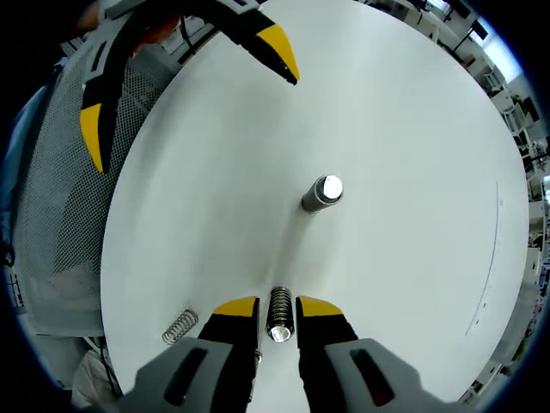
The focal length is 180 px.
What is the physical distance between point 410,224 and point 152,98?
1.168ft

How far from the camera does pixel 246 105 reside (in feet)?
0.502

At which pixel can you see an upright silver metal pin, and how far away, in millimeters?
(278,332), 79 millimeters

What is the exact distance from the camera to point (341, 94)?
0.154m

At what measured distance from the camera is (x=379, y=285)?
137 mm

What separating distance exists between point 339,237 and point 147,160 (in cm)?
20.4

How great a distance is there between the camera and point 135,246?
14.3 centimetres

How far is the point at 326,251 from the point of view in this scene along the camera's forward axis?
0.141 metres

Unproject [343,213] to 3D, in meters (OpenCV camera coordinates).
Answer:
(0.054, 0.001, 0.144)

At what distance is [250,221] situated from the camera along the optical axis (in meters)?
0.144

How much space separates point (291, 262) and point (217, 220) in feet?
0.228

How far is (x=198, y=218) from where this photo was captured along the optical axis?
0.474 feet

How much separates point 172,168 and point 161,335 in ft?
0.590

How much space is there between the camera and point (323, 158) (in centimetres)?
14.8

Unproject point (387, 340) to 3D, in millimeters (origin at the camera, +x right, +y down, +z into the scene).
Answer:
(115, 136, 131)

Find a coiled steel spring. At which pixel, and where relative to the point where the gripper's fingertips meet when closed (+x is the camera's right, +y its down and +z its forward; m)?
(281,305), offset (-0.002, -0.003, -0.019)
